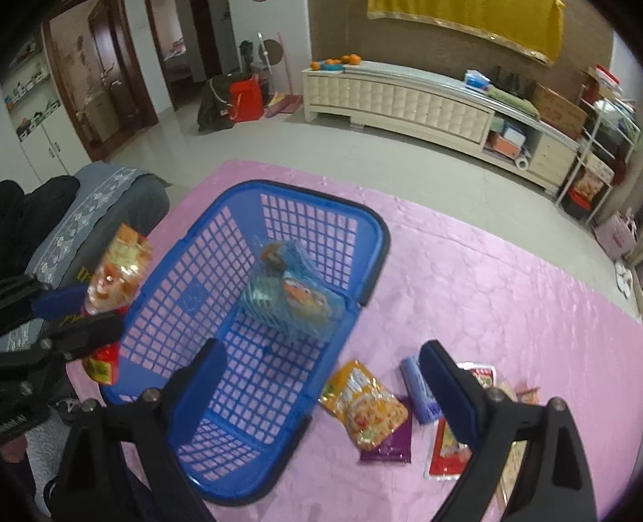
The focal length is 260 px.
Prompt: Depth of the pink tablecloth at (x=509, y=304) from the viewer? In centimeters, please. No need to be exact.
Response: 29 cm.

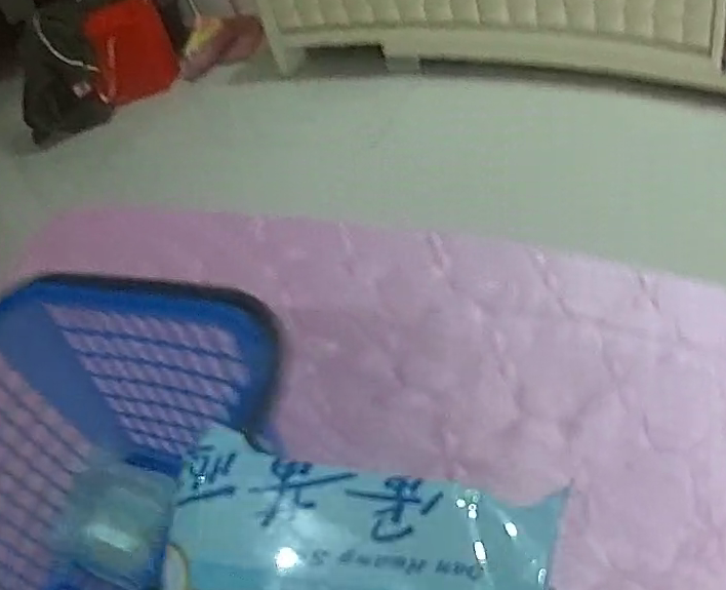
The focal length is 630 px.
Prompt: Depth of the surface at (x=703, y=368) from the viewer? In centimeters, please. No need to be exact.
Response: 33 cm.

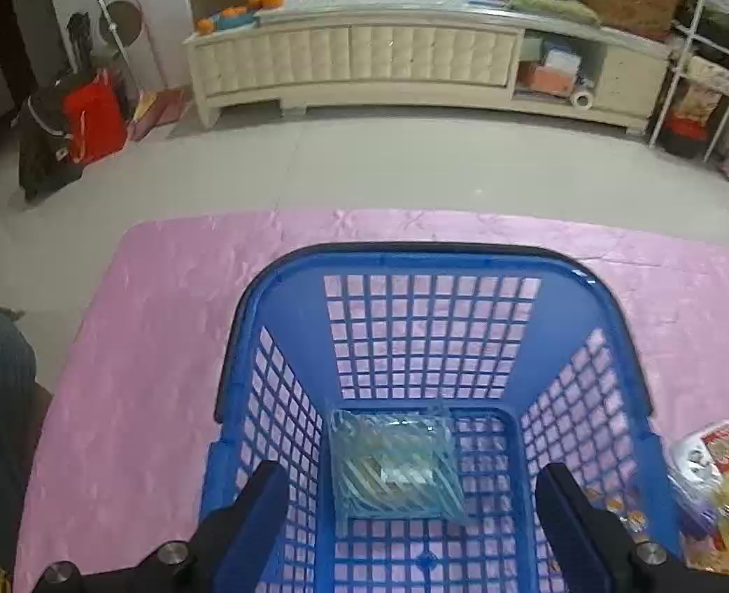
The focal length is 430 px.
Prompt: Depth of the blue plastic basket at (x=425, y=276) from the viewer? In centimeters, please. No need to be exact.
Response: 21 cm.

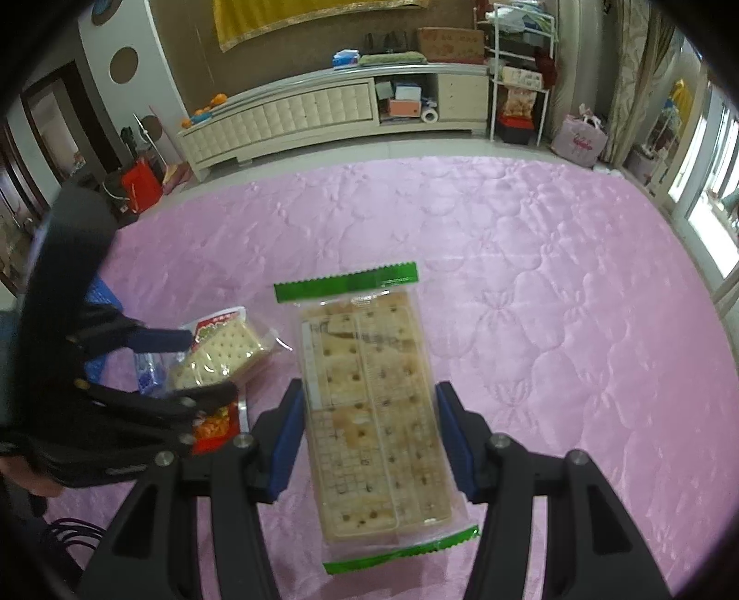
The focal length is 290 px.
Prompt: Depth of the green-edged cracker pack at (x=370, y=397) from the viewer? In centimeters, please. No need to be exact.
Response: 10 cm.

